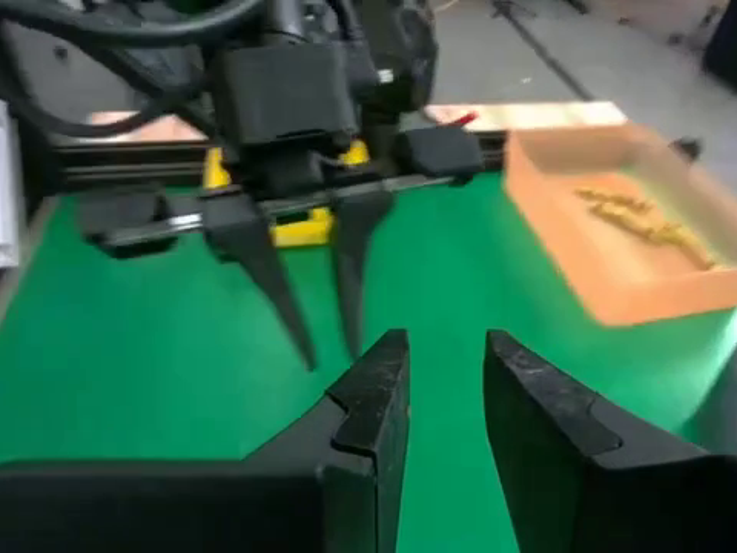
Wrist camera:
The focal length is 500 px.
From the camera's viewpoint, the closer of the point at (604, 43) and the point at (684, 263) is the point at (684, 263).
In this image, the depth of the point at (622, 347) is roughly 0.416 m.
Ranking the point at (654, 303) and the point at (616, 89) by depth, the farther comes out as the point at (616, 89).
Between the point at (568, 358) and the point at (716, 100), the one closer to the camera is the point at (568, 358).
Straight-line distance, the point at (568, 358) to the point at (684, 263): 0.202 m.
